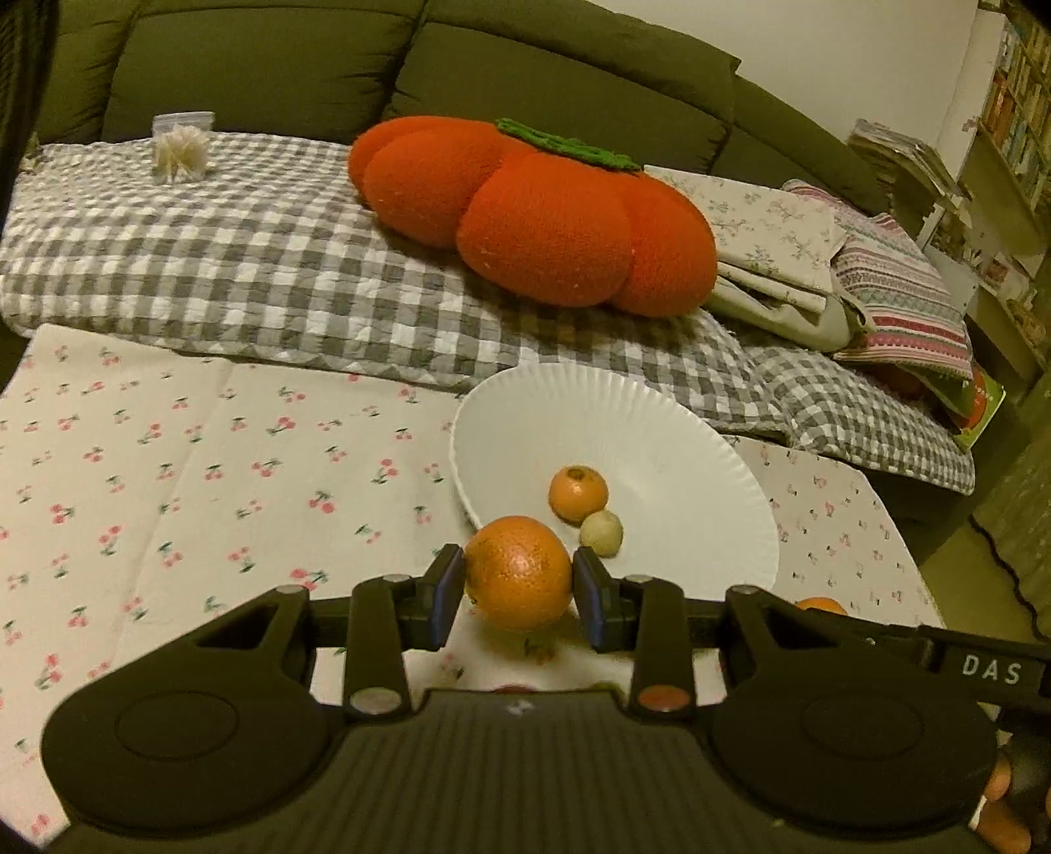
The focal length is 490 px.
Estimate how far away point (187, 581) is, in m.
0.185
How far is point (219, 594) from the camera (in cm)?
18.8
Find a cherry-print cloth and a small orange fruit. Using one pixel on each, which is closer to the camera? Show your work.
Cherry-print cloth: pixel (165, 487), depth: about 21.4 cm
Small orange fruit: pixel (519, 576), depth: about 14.5 cm
Comparison: 14.5 < 21.4
Answer: small orange fruit
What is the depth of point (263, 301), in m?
0.295
